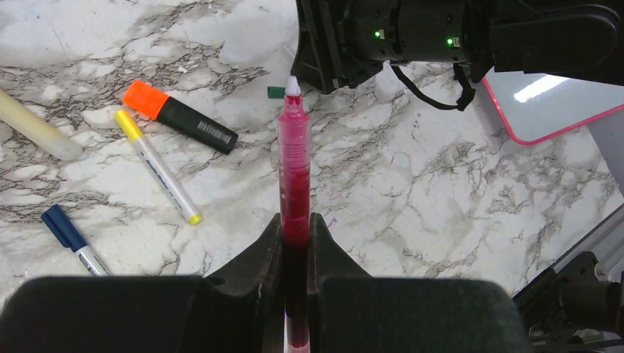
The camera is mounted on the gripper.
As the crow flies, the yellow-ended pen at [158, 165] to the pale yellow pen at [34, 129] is 3.6 inches.
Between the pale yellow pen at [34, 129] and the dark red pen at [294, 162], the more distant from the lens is the pale yellow pen.
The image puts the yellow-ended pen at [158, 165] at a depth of 11.3 inches.
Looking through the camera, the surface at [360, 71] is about 11.7 inches away.
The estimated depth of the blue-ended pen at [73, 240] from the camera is 9.8 inches.
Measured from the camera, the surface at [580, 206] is 20.4 inches away.
